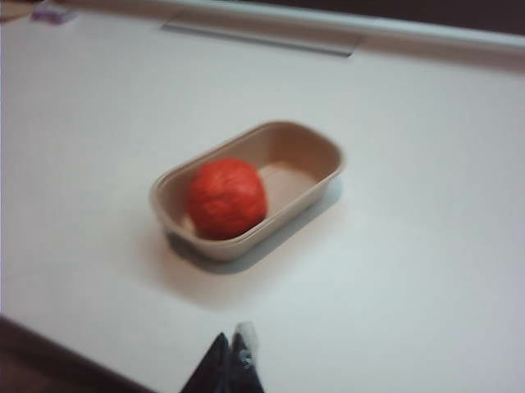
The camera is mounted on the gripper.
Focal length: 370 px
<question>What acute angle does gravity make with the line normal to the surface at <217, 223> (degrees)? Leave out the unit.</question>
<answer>67</answer>
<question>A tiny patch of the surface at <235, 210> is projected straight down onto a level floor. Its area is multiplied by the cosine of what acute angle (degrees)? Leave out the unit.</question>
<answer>47</answer>
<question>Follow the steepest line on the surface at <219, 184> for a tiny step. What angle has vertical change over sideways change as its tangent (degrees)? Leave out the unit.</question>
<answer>14</answer>
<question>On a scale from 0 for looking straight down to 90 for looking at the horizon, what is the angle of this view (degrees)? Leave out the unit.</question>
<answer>45</answer>
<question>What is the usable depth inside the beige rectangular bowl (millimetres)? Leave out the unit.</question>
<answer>46</answer>
